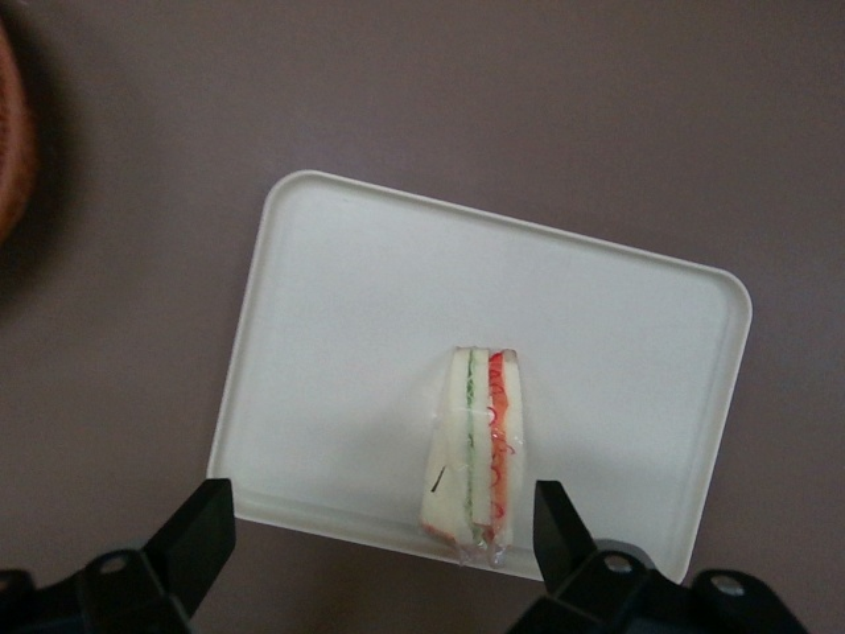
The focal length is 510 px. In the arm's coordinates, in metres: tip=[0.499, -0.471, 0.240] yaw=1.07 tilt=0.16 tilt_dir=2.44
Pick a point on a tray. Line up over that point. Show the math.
Tray: pixel (374, 278)
Where the gripper would land: (399, 389)
Error right in the image: about -0.017 m
Error up in the image: about 0.084 m
Image right, in the arm's axes = (cos(yaw), sin(yaw)) = (cos(1.07), sin(1.07)) = (0.480, 0.877)
Image up, in the arm's axes = (-sin(yaw), cos(yaw)) = (-0.877, 0.480)
Move = error right * image right + error up * image up = -0.017 * (0.480, 0.877) + 0.084 * (-0.877, 0.480) = (-0.082, 0.025) m
Target = tip + move = (0.499, -0.471) + (-0.082, 0.025) = (0.417, -0.446) m
Distance to move = sqrt((-0.082)^2 + 0.025^2) = 0.086 m
Lined up to begin with (within 0.02 m)? 0.086 >= 0.02, so no
